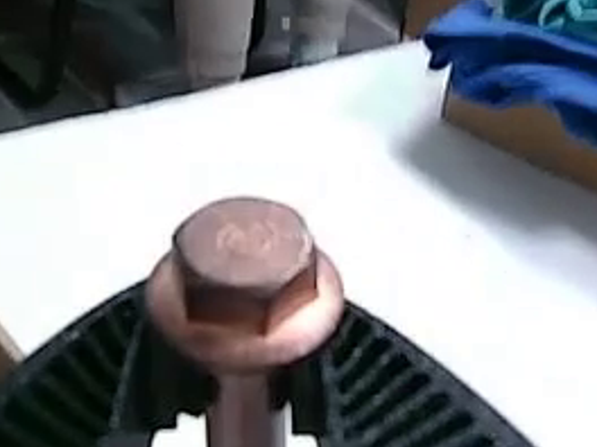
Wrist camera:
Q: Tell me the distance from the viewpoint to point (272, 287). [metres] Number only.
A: 0.109
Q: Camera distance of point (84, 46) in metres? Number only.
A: 1.581
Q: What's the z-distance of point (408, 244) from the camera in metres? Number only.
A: 0.417
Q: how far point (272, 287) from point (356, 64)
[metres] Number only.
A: 0.420
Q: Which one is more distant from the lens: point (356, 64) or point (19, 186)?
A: point (356, 64)
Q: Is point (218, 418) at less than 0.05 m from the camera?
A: No.
